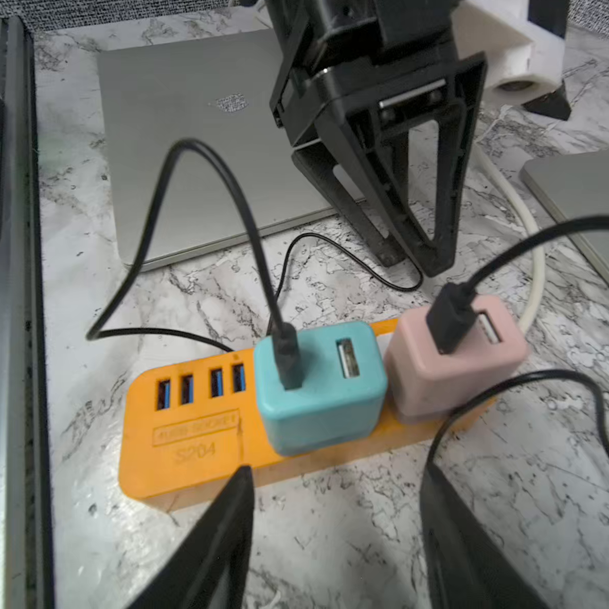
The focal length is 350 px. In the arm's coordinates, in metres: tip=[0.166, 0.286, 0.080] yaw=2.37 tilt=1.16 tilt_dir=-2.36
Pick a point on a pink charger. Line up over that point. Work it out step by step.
Pink charger: at (435, 380)
Going straight down, the gripper lands at: (334, 528)
Error right in the picture: about 0.029 m
Error up in the picture: about 0.029 m
Picture right, in the arm's axes = (cos(yaw), sin(yaw)) = (cos(2.37), sin(2.37)) = (-0.717, 0.697)
Picture up, in the arm's axes = (-sin(yaw), cos(yaw)) = (-0.697, -0.717)
Move = error right * picture right + error up * picture up = 0.029 * (-0.717, 0.697) + 0.029 * (-0.697, -0.717) = (-0.041, -0.001) m
New position = tip + move = (0.166, 0.286) + (-0.041, -0.001) = (0.125, 0.285) m
Distance to move = sqrt((-0.041)^2 + (-0.001)^2) = 0.041 m
Lined up before the move (within 0.02 m)? 0.041 >= 0.02, so no
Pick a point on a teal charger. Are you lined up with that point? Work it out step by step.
Teal charger: at (318, 414)
Going straight down, the gripper lands at: (334, 528)
Error right in the picture: about -0.007 m
Error up in the picture: about 0.018 m
Picture right, in the arm's axes = (cos(yaw), sin(yaw)) = (cos(2.37), sin(2.37)) = (-0.717, 0.697)
Picture up, in the arm's axes = (-sin(yaw), cos(yaw)) = (-0.697, -0.717)
Move = error right * picture right + error up * picture up = -0.007 * (-0.717, 0.697) + 0.018 * (-0.697, -0.717) = (-0.008, -0.018) m
New position = tip + move = (0.166, 0.286) + (-0.008, -0.018) = (0.158, 0.268) m
Distance to move = sqrt((-0.008)^2 + (-0.018)^2) = 0.01970 m
Lined up (within 0.02 m)? 0.01970 < 0.02, so yes
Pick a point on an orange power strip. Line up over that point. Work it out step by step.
Orange power strip: at (195, 432)
Going straight down, the gripper lands at: (334, 528)
Error right in the picture: about -0.057 m
Error up in the picture: about 0.026 m
Picture right, in the arm's axes = (cos(yaw), sin(yaw)) = (cos(2.37), sin(2.37)) = (-0.717, 0.697)
Picture up, in the arm's axes = (-sin(yaw), cos(yaw)) = (-0.697, -0.717)
Move = error right * picture right + error up * picture up = -0.057 * (-0.717, 0.697) + 0.026 * (-0.697, -0.717) = (0.023, -0.058) m
New position = tip + move = (0.166, 0.286) + (0.023, -0.058) = (0.189, 0.228) m
Distance to move = sqrt(0.023^2 + (-0.058)^2) = 0.062 m
Lined up before the move (within 0.02 m)? 0.062 >= 0.02, so no
